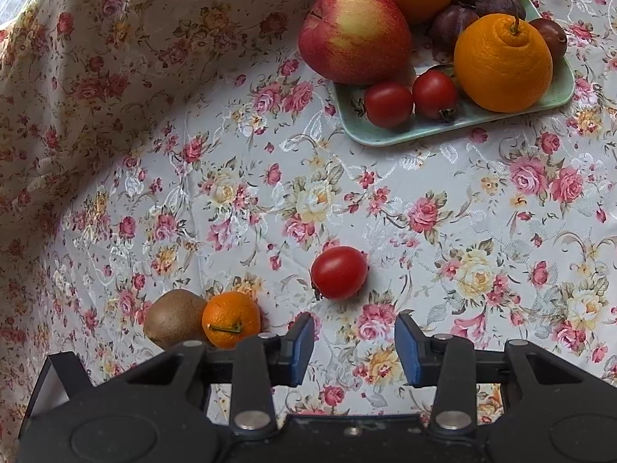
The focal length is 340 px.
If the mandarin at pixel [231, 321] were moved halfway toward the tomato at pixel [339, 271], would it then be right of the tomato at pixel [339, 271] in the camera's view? no
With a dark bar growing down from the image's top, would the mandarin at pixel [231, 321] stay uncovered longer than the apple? yes
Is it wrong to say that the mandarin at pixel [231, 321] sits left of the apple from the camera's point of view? no
